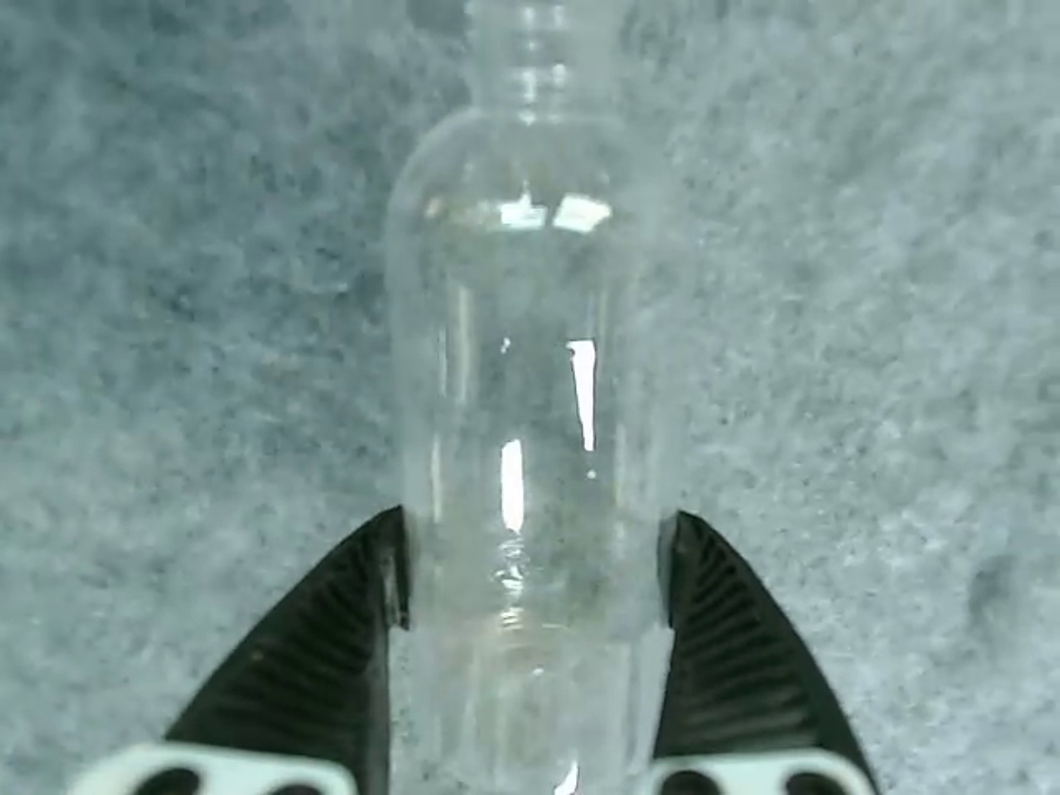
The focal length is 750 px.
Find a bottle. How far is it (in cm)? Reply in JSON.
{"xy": [524, 277], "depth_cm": 11.5}
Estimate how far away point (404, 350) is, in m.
0.13
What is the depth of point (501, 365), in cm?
11.9
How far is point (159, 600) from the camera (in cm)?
14.3
